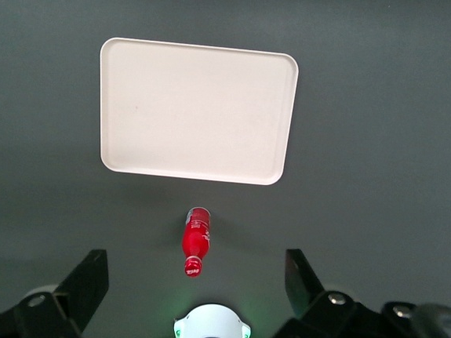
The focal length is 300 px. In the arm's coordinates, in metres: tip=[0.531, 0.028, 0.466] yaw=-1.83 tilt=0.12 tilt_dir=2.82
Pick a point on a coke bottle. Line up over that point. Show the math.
Coke bottle: pixel (194, 240)
Going straight down, the gripper lands at: (209, 119)
Offset right in the picture ≈ -0.031 m
Offset up in the picture ≈ -0.203 m
Picture right, in the arm's axes = (cos(yaw), sin(yaw)) = (cos(-1.83), sin(-1.83)) = (-0.256, -0.967)
Picture up, in the arm's axes = (-sin(yaw), cos(yaw)) = (0.967, -0.256)
Move = offset right × picture right + offset up × picture up = -0.031 × (-0.256, -0.967) + (-0.203) × (0.967, -0.256) = (-0.188, 0.082) m
Target = tip + move = (0.531, 0.028) + (-0.188, 0.082) = (0.343, 0.110) m
Distance to move = √((-0.188)² + 0.082²) = 0.205 m
Already lined up (within 0.02 m)? 0.205 ≥ 0.02, so no
